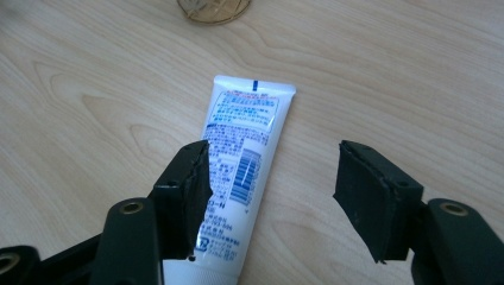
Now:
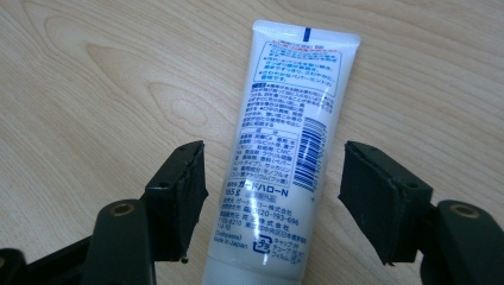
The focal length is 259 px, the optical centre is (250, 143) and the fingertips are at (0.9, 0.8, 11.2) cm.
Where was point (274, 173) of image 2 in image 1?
[215, 191]
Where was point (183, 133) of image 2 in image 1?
[155, 164]
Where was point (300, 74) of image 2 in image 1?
[243, 116]
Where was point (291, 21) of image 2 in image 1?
[245, 75]
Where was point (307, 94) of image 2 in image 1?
[247, 131]
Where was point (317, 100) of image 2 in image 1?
[255, 135]
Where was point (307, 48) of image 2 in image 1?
[254, 95]
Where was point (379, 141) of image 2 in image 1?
[312, 168]
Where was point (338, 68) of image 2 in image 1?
[274, 111]
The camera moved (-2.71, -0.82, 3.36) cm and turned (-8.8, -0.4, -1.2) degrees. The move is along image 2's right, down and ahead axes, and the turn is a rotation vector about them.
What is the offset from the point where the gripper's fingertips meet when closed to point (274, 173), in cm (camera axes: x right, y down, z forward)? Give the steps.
Match in image 1: (215, 191)
Lens distortion: small
With the camera's turn undone = (215, 191) rotated by (8.8, 0.4, 1.2) degrees = (217, 150)
Shift in x = 217 - 274 = -57 px
Pixels from centre = 217 - 250 = -33 px
Depth = (focal length · move right - pixels from centre · move ahead) / shift = (259 · (-2.71) - (-33) · 3.36) / (-57) = (-701.89 - (-110.88)) / (-57) = -591.01 / (-57) = 10.4 cm
Right of the camera = (x - centre x) · depth / focal length = (274 - 250) · 10.4 / 259 = 1.0 cm
Down from the camera = (y - centre y) · depth / focal length = (173 - 143) · 10.4 / 259 = 1.2 cm
From the fingertips = (right, down, depth) - fingertips = (1.0, 1.2, 10.4) - (0.9, 0.8, 11.2) = (0.1, 0.4, -0.8) cm
Between the fingers? yes
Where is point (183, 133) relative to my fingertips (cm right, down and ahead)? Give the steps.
Match in image 1: (155, 164)
Lens distortion: small
With the camera's turn undone = (155, 164) rotated by (8.8, 0.4, 1.2) degrees = (157, 122)
Shift in x = 157 - 183 = -26 px
Pixels from centre = 157 - 250 = -93 px
Depth = (focal length · move right - pixels from centre · move ahead) / shift = (259 · (-2.71) - (-93) · 3.36) / (-26) = (-701.89 - (-312.48)) / (-26) = -389.41 / (-26) = 15.0 cm
Right of the camera = (x - centre x) · depth / focal length = (183 - 250) · 15.0 / 259 = -3.9 cm
Down from the camera = (y - centre y) · depth / focal length = (133 - 143) · 15.0 / 259 = -0.6 cm
From the fingertips = (right, down, depth) - fingertips = (-3.9, -0.6, 15.0) - (0.9, 0.8, 11.2) = (-4.8, -1.4, 3.8) cm
Between the fingers? no
